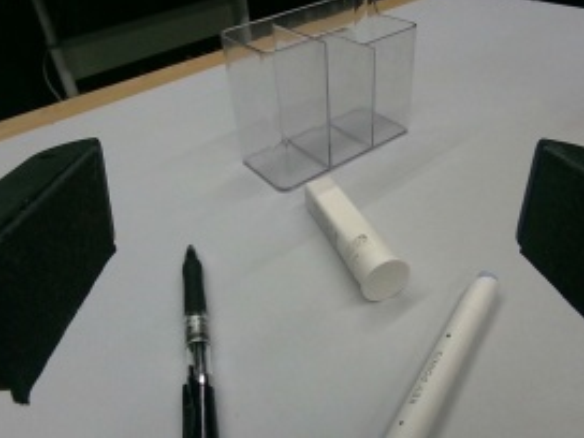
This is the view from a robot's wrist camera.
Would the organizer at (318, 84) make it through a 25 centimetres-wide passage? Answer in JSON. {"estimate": true}
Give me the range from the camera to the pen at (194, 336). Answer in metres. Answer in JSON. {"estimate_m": 0.23}
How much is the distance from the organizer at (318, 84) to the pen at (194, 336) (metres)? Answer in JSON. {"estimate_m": 0.17}
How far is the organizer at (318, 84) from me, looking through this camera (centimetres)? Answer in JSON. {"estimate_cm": 30}
